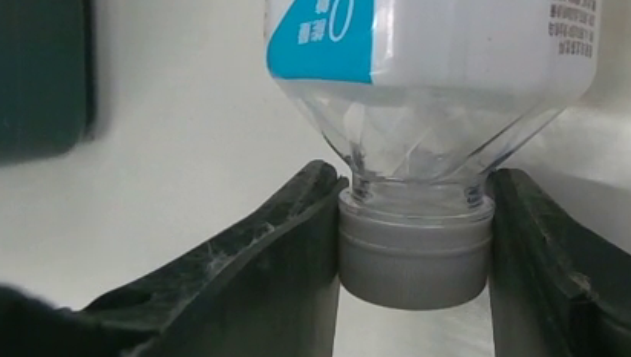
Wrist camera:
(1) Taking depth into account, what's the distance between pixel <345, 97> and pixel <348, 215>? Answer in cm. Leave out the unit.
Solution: 2.6
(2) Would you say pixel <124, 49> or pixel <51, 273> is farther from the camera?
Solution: pixel <51, 273>
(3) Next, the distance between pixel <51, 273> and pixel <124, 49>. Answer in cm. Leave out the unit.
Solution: 9.4
